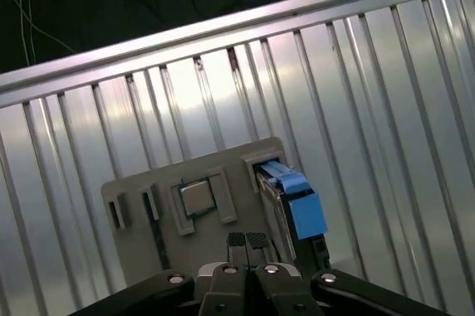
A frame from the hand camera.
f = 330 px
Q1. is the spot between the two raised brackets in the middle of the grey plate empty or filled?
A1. It's filled, with a square silver piece sitting in it.

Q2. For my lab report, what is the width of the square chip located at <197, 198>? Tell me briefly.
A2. Just about 3 cm.

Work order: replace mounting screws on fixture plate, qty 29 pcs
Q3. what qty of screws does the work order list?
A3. 29 pcs

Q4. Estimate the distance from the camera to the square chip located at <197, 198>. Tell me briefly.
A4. Approximately 36 cm.

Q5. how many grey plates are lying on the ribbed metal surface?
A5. There is one grey plate.

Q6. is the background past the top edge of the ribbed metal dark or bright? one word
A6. Dark

